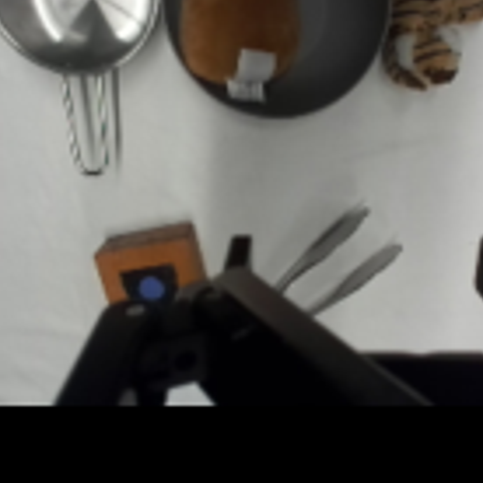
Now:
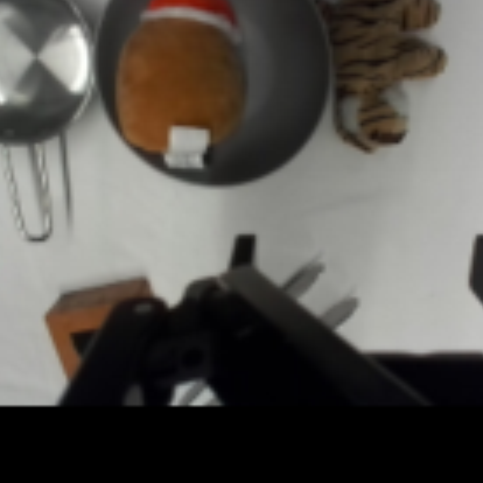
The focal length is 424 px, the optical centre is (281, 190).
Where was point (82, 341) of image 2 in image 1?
[130, 281]
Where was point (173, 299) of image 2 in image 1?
[217, 244]
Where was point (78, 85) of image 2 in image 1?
[134, 24]
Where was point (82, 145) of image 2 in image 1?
[136, 81]
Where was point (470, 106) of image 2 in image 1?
out of view
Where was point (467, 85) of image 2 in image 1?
out of view
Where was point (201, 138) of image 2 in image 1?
[267, 62]
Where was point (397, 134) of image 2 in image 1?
[449, 71]
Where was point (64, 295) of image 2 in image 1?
[110, 239]
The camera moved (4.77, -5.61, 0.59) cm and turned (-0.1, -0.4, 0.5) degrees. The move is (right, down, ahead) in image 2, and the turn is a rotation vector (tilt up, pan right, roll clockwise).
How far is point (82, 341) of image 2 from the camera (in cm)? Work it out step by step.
Match in image 1: (130, 281)
Lens distortion: small
Without the rotation = (130, 281) rotated by (0.1, 0.4, -0.5) degrees = (134, 281)
Parallax in y = 281 - 341 = -60 px
Pixels from centre = 281 - 190 = 91 px
Depth = (focal length * move down - pixels from centre * move ahead) / parallax = (424 * (-5.61) - 91 * 0.59) / (-60) = (-2378.64 - 53.69) / (-60) = -2432.33 / (-60) = 40.5 cm
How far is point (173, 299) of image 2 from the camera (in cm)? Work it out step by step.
Match in image 1: (217, 244)
Lens distortion: small
Without the rotation = (217, 244) rotated by (0.1, 0.4, -0.5) degrees = (221, 244)
Parallax in y = 244 - 299 = -55 px
Pixels from centre = 244 - 190 = 54 px
Depth = (focal length * move down - pixels from centre * move ahead) / parallax = (424 * (-5.61) - 54 * 0.59) / (-55) = (-2378.64 - 31.86) / (-55) = -2410.5 / (-55) = 43.8 cm
